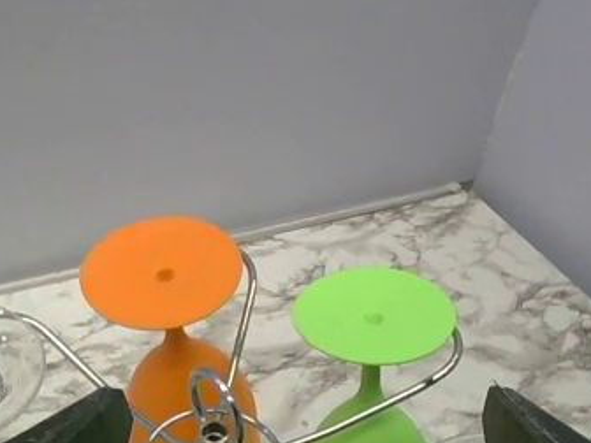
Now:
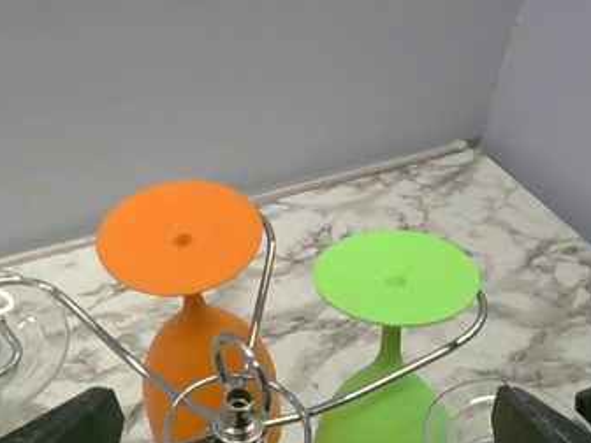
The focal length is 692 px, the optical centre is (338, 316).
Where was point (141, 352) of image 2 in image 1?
[126, 385]
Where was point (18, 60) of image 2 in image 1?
[22, 94]
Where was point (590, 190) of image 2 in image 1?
[580, 236]
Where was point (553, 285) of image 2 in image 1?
[542, 329]
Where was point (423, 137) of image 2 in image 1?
[417, 179]
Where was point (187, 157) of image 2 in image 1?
[184, 192]
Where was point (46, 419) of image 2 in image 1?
on the gripper
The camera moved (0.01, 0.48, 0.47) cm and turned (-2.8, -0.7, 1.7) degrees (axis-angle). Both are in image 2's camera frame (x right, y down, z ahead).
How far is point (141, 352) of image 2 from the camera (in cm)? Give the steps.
Match in image 1: (126, 385)
Lens distortion: small
Without the rotation = (126, 385) rotated by (2.8, 0.7, -1.7) degrees = (138, 357)
Shift in y = 357 - 352 = 5 px, too small to triangulate
Depth by eye ≈ 69.3 cm
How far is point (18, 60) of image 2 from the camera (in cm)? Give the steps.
Match in image 1: (22, 94)
Lens distortion: small
Without the rotation = (22, 94) rotated by (2.8, 0.7, -1.7) degrees = (20, 67)
Shift in y = 67 - 60 = 7 px, too small to triangulate
Depth by eye ≈ 61.8 cm
